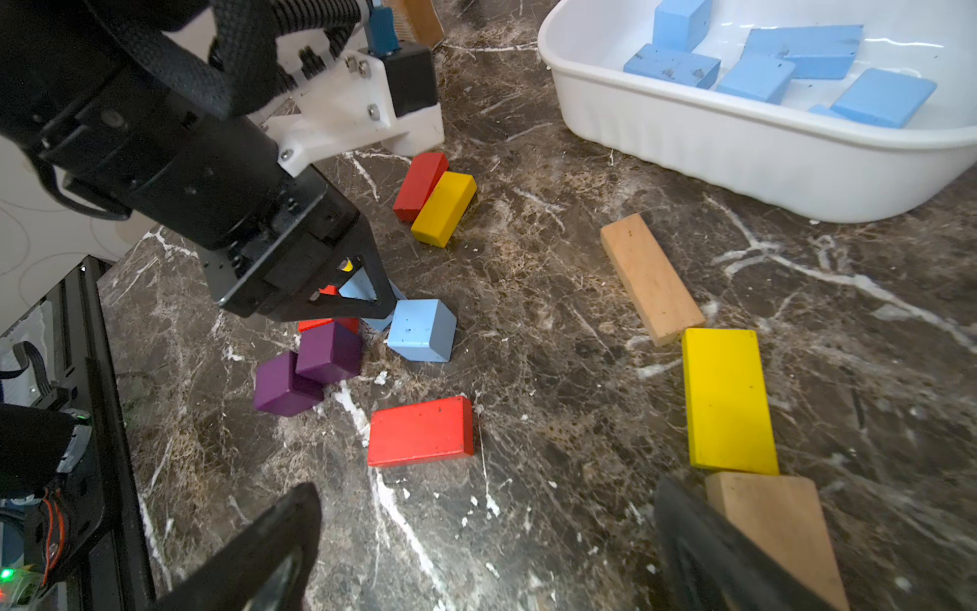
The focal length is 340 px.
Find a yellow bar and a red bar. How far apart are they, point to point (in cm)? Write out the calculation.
Yellow bar: pixel (727, 399), depth ≈ 15.5 cm
Red bar: pixel (421, 432), depth ≈ 19.4 cm
Offset in the image plane ≈ 14.9 cm
Depth offset = 19.4 - 15.5 = 3.9 cm
Distance = sqrt(offset in the image plane^2 + depth offset^2) = sqrt(14.9^2 + 3.9^2) = 15.4 cm
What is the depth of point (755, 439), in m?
0.146
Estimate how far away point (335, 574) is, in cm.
19.1
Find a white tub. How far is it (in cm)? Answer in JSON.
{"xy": [687, 133], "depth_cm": 19.3}
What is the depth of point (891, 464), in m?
0.140
